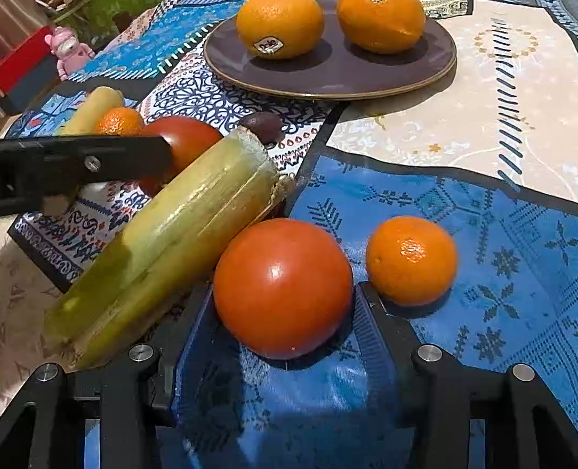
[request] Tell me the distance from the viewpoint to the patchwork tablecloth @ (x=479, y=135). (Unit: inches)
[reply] Maybe 6.0 in.
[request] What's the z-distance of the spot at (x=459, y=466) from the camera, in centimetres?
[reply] I'd say 4.2 cm.
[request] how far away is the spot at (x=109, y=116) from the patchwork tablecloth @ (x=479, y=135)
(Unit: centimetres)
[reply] That's roughly 21.6 cm.
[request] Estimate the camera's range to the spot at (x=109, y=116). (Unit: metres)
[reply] 0.173 m or so.
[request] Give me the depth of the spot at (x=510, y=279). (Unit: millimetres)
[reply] I'd estimate 115 mm.
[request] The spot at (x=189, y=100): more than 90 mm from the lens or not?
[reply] Yes.
